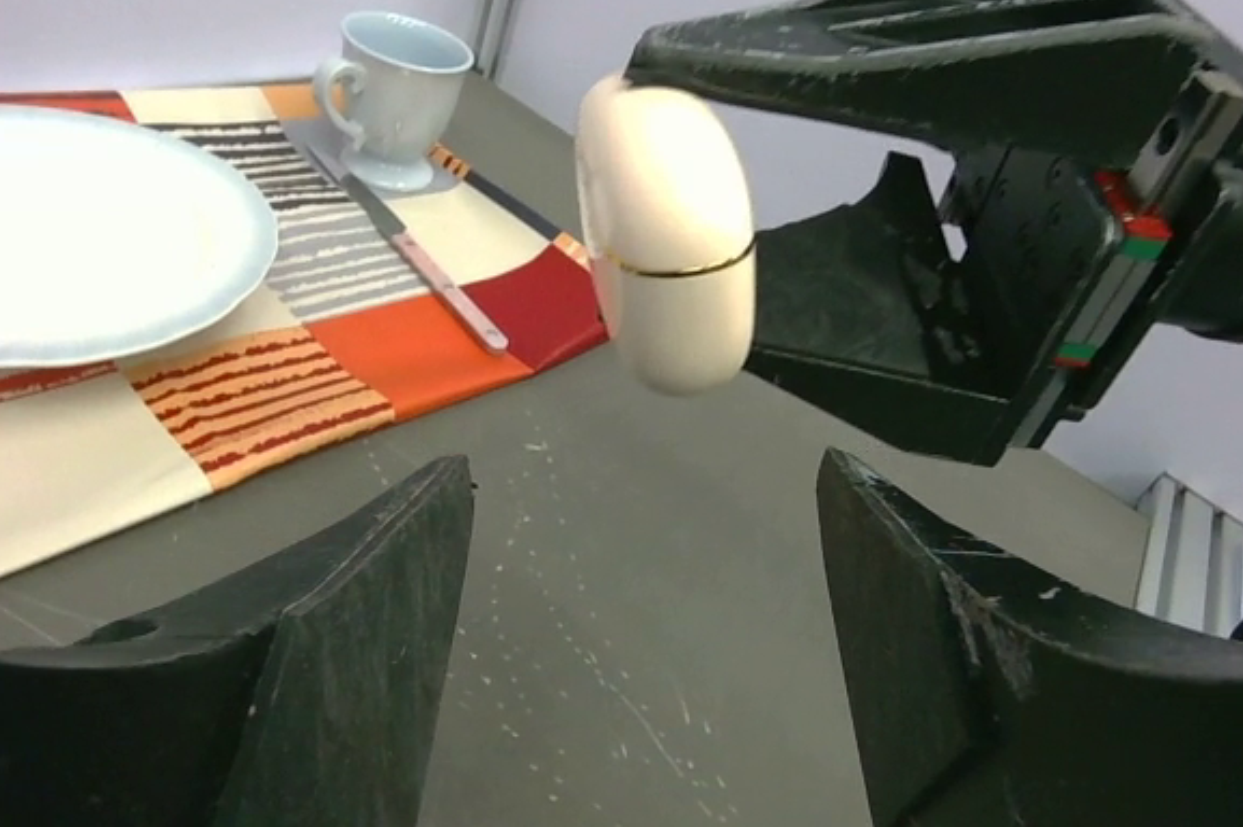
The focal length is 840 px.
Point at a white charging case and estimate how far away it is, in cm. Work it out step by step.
Position in the image: (660, 173)
Edges: (650, 86), (688, 392)
Span in pixels = sqrt((688 - 650)^2 + (392 - 86)^2) = 308 px
Physical span: about 4.6 cm
Distance from the camera = focal length * physical span / span in pixels = 840 * 4.6 / 308 = 12.5 cm
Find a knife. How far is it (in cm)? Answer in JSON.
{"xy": [382, 216], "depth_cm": 54.8}
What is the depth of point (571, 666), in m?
0.350
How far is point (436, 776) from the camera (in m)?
0.298
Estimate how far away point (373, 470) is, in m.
0.394
